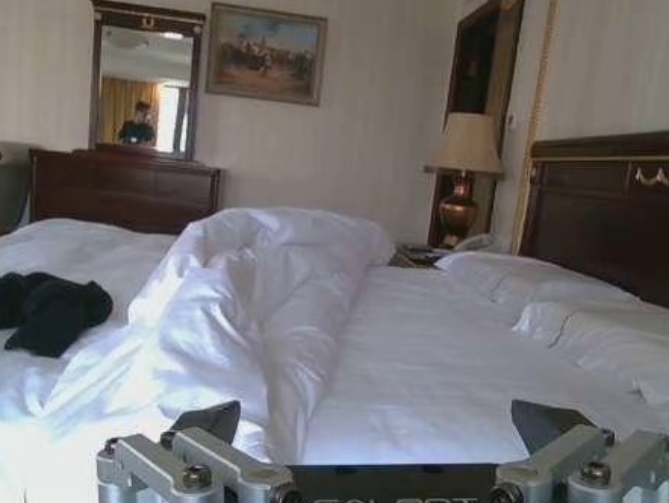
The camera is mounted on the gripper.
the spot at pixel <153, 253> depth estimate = 189 centimetres.
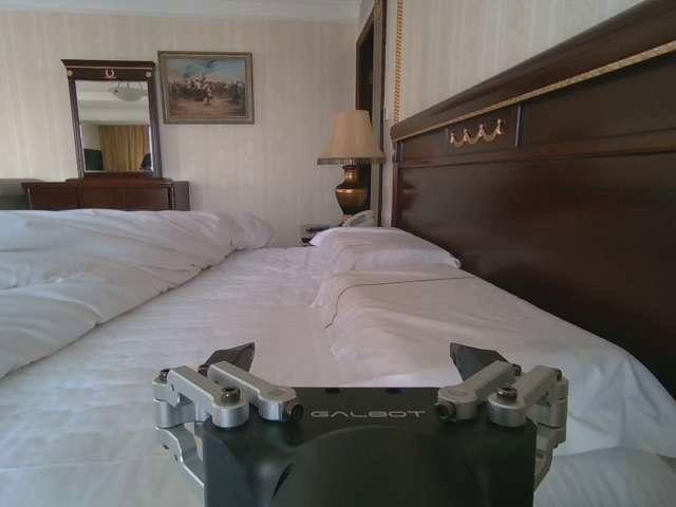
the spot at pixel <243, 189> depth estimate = 385 centimetres.
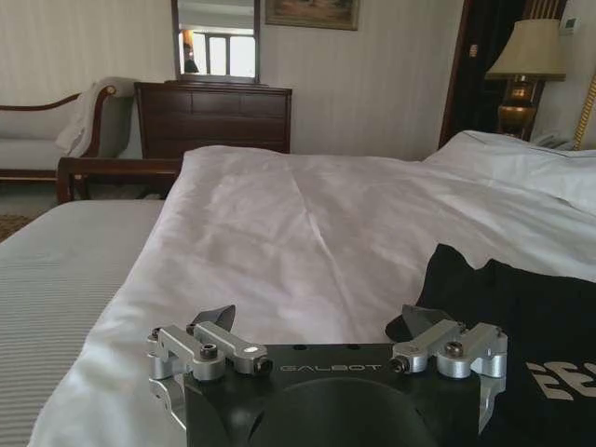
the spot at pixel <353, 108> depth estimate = 340 centimetres.
